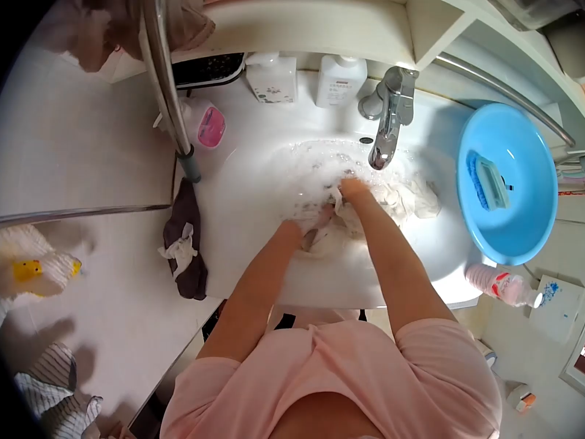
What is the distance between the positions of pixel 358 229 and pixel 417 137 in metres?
0.259

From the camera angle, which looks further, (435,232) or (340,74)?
(435,232)

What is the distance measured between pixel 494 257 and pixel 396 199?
278 mm

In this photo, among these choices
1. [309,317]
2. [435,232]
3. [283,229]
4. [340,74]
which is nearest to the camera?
[340,74]

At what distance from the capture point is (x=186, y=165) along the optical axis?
0.345 m

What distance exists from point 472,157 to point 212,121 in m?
0.557

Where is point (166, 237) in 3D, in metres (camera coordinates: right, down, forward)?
(-0.275, 0.037, 0.430)

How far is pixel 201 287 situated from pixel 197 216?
15.0cm

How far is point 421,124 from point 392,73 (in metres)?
0.230

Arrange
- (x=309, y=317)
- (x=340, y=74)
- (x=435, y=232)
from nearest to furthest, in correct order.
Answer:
(x=340, y=74) → (x=435, y=232) → (x=309, y=317)

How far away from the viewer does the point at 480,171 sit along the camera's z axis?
0.366 metres

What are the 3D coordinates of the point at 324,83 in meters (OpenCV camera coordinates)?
(0.045, -0.213, 0.302)

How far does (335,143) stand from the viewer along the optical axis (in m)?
0.471

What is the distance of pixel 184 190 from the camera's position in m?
0.423

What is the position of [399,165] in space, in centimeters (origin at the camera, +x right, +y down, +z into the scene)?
(24.4, -12.6, 46.3)

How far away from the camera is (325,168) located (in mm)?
485

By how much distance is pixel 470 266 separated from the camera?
0.416 meters

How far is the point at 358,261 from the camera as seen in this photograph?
0.486m

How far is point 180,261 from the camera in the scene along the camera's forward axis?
41.1 centimetres

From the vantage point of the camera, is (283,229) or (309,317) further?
(309,317)

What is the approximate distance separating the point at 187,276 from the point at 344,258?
350 millimetres

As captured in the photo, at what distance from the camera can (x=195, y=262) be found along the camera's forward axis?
43.0 centimetres
